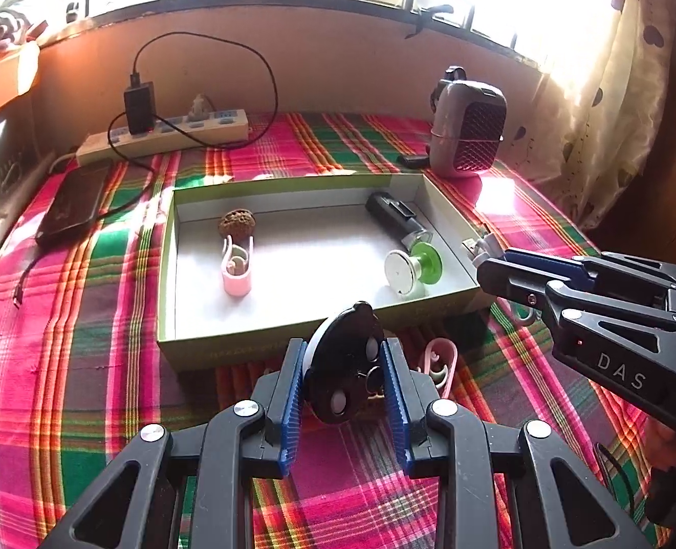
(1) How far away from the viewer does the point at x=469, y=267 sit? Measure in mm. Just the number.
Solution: 258
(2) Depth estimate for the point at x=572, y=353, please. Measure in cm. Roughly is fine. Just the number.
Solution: 9
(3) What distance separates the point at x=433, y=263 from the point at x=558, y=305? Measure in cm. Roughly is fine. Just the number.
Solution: 12
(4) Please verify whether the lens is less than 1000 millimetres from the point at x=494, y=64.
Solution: Yes.
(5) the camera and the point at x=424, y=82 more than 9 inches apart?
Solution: Yes.
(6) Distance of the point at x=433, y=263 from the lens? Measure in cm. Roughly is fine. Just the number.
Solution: 22
